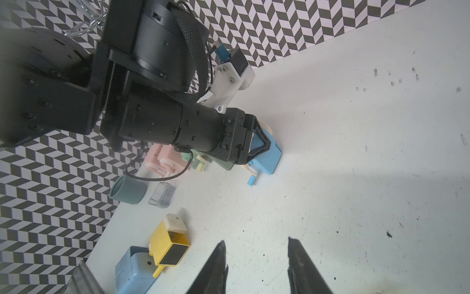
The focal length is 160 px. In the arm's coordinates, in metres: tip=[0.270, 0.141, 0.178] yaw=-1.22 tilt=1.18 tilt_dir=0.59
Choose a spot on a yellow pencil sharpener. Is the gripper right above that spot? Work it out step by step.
Yellow pencil sharpener: at (169, 243)
Going straight down, the gripper lands at: (310, 268)
Error right in the picture: about -0.228 m
Error up in the picture: about 0.037 m
Picture right, in the arm's axes = (cos(yaw), sin(yaw)) = (cos(-1.22), sin(-1.22)) = (0.344, -0.939)
Picture up, in the arm's axes = (-sin(yaw), cos(yaw)) = (0.939, 0.344)
Move = error right * picture right + error up * picture up = -0.228 * (0.344, -0.939) + 0.037 * (0.939, 0.344) = (-0.044, 0.227) m
New position = tip + move = (0.270, 0.141) + (-0.044, 0.227) = (0.226, 0.368) m
Length of the move = sqrt((-0.044)^2 + 0.227^2) = 0.231 m
Lined up (within 0.02 m)? 0.231 >= 0.02, so no
